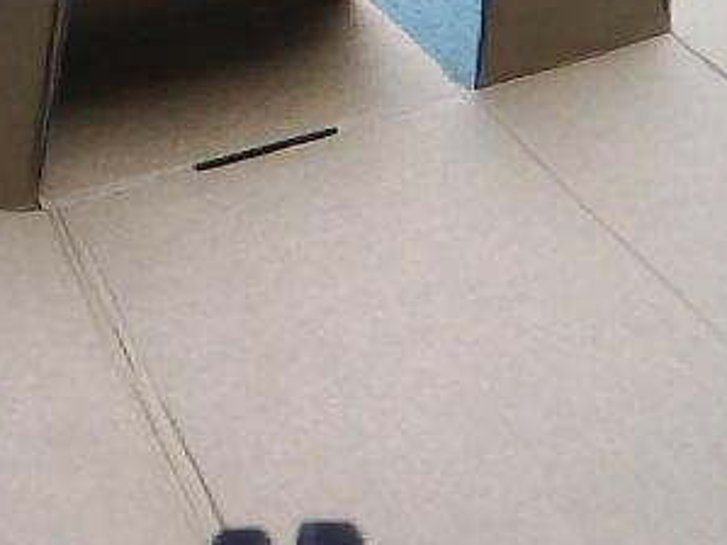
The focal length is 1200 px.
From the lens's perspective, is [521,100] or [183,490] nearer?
[183,490]

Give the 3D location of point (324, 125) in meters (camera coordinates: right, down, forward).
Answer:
(-0.015, -0.054, 0.445)

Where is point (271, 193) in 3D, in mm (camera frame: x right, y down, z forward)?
(-32, -27, 416)

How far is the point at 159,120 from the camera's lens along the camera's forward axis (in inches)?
17.71

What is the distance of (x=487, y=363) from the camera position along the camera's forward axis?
1.167 ft

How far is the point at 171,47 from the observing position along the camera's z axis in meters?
0.487

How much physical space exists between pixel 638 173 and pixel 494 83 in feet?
0.249

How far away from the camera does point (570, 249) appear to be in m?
0.391

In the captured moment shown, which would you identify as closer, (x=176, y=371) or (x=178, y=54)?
(x=176, y=371)

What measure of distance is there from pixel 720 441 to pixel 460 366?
0.073 meters

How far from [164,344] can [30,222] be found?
0.079 metres

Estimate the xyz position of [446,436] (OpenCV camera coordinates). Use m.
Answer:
(0.023, 0.046, 0.336)

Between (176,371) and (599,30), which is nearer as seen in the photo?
(176,371)

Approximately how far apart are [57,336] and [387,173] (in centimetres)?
12.9

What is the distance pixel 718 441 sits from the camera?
1.095ft

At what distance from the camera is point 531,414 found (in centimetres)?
34.1

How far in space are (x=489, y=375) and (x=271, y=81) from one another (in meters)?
0.171

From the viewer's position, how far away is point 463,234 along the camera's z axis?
39.7 cm

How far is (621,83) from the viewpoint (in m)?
0.457

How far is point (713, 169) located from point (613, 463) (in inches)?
5.32

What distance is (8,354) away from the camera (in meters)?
0.362
